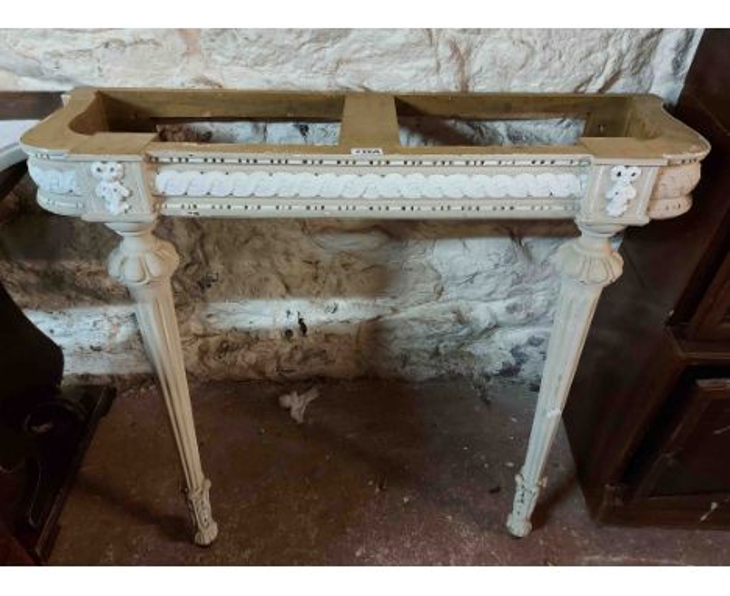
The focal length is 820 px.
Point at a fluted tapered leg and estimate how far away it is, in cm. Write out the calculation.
Pixel: (166, 351)
Edges: (134, 223), (209, 542)
Apparent size = √((209 - 134)² + (542 - 223)²) = 328 px
Real size ≈ 59.4 cm
Depth = focal length × real size / apparent size = 820 × 59.4 / 328 = 148.5 cm
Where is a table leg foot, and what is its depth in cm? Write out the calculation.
Pixel: (201, 514)
Edges: (203, 481), (206, 545)
Apparent size = √((206 - 203)² + (545 - 481)²) = 64 px
Real size ≈ 14.1 cm
Depth = focal length × real size / apparent size = 820 × 14.1 / 64 = 180.7 cm
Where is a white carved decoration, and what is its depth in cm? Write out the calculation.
Pixel: (367, 184)
Edges: (155, 184), (582, 188)
Apparent size = √((582 - 155)² + (188 - 184)²) = 427 px
Real size ≈ 70.0 cm
Depth = focal length × real size / apparent size = 820 × 70.0 / 427 = 134.4 cm
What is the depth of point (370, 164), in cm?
132.7
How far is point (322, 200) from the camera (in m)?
1.360
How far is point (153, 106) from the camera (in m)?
1.615
